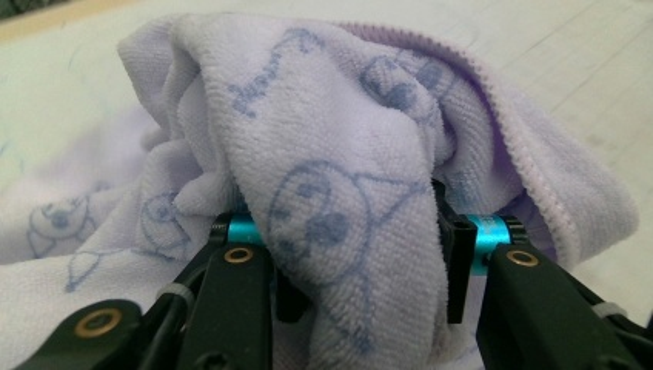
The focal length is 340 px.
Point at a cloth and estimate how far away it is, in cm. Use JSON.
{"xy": [316, 114], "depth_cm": 7.6}
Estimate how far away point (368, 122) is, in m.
0.08
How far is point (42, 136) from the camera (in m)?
0.20
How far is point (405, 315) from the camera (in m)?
0.07
